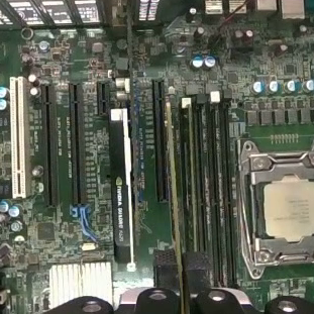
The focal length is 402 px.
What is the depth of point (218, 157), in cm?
30.3
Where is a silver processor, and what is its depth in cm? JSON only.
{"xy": [292, 206], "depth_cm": 29.7}
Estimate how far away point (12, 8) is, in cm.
25.7
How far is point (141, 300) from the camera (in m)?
0.113
